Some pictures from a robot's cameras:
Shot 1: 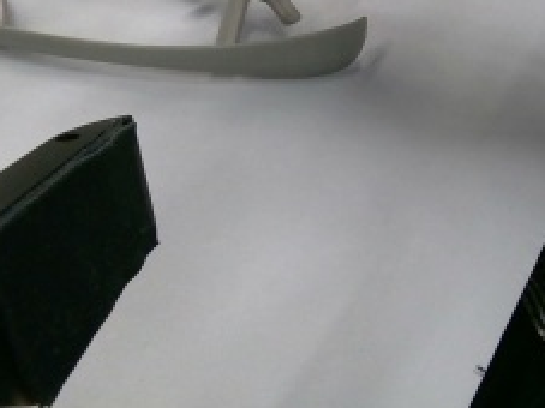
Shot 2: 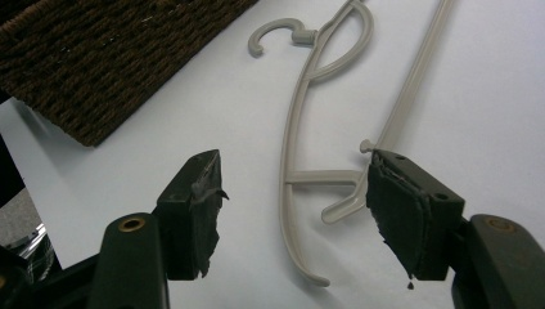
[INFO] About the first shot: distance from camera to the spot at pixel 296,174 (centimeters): 22.4
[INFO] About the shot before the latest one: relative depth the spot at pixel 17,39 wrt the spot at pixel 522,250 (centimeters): 4.6
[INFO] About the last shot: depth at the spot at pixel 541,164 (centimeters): 16.5
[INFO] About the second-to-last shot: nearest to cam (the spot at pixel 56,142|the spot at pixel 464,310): spot at pixel 56,142
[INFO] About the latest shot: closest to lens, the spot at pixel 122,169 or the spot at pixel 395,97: spot at pixel 395,97
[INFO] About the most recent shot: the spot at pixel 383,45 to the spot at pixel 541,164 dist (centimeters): 15.1
